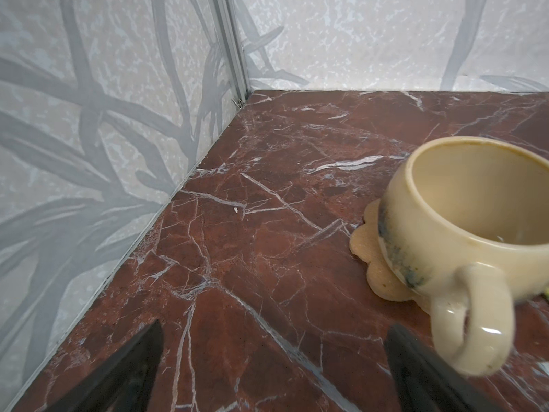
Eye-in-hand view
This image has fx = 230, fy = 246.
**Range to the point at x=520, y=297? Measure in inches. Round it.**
5 inches.

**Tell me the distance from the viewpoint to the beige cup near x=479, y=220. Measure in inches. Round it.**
7 inches.

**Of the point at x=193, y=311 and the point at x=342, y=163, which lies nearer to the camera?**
The point at x=193, y=311.

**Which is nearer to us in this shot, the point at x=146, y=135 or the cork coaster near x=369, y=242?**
The cork coaster near x=369, y=242.

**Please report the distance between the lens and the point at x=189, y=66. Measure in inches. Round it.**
15 inches.

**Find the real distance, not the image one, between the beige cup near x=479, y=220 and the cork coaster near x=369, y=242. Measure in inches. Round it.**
3 inches.

